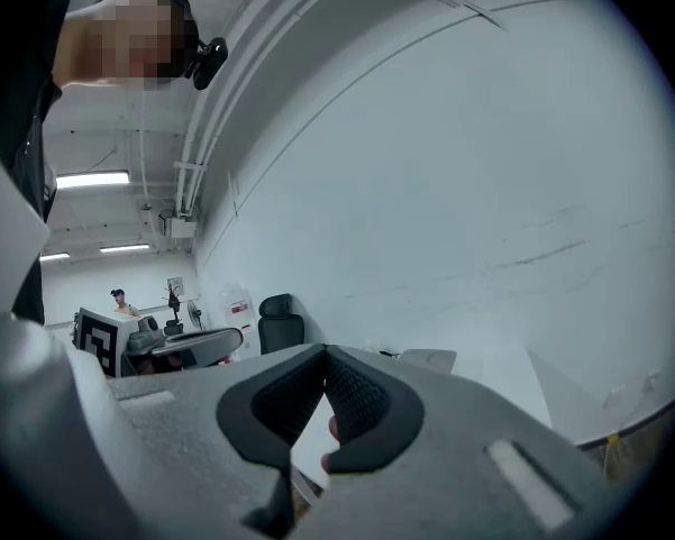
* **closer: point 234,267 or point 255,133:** Point 255,133
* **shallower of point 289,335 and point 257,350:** Point 289,335
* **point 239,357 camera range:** 1.4 m
